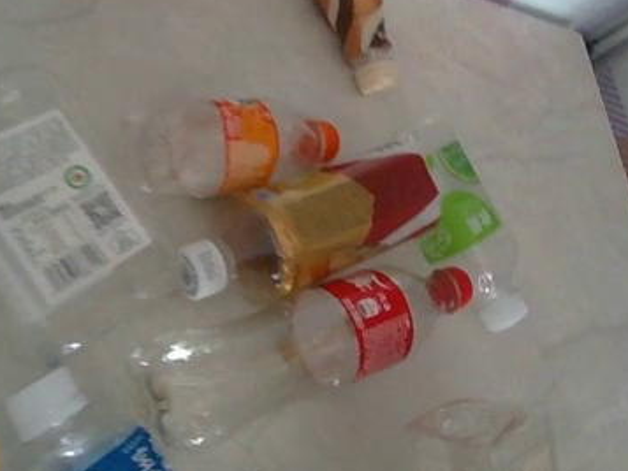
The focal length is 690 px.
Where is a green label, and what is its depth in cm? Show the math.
Location: (468, 220)
Endpoints: (420, 247), (486, 203)
Span in pixels = √((486 − 420)² + (247 − 203)²) = 79 px
Actual span ≈ 5.7 cm
Distance from the camera = focal length × actual span ÷ span in pixels = 690 × 5.7 ÷ 79 = 49.8 cm
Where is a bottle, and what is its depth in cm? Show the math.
Location: (213, 146)
Endpoints: (237, 101), (243, 189)
Span in pixels = √((243 − 237)² + (189 − 101)²) = 88 px
Actual span ≈ 5.2 cm
Distance from the camera = focal length × actual span ÷ span in pixels = 690 × 5.2 ÷ 88 = 40.8 cm
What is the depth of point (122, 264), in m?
0.337
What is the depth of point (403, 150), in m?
0.471
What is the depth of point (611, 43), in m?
0.830
